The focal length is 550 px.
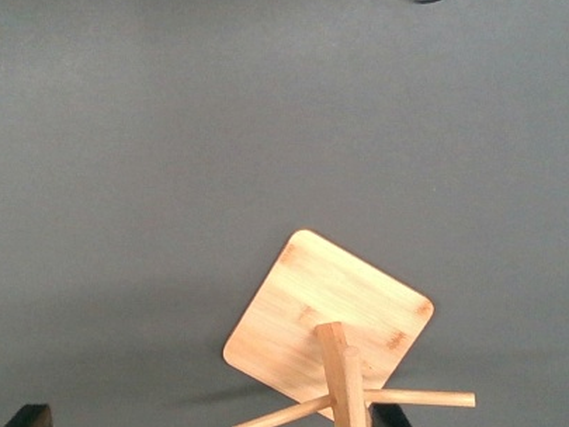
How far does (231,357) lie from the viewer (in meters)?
0.56

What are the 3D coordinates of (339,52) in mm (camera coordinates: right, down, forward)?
(50, -150, 517)

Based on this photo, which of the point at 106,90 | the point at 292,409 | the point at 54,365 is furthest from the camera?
the point at 54,365

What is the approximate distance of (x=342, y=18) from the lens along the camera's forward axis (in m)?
0.51

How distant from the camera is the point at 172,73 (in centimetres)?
51.4

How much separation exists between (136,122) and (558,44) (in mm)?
399

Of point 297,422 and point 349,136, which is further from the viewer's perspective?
point 297,422

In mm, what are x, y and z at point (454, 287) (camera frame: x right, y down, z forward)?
(169, 74, 559)

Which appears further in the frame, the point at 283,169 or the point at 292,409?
the point at 283,169

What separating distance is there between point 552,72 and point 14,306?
1.898 ft

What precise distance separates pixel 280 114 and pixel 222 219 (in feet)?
0.38

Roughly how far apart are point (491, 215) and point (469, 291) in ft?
0.26

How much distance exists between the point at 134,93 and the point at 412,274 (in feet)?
1.07

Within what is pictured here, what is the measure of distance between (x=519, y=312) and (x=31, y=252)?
501mm

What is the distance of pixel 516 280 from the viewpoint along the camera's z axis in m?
0.56

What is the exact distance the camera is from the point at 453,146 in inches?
21.11

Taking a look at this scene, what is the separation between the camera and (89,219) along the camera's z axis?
0.53 meters

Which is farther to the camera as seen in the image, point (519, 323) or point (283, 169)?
point (519, 323)

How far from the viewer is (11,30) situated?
0.50 m

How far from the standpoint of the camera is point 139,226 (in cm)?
53.7

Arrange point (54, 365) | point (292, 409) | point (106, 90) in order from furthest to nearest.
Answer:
point (54, 365), point (106, 90), point (292, 409)

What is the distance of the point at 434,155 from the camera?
537 millimetres

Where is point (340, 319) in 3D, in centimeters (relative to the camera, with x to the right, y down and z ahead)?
(5.5, 10.7, 54.9)
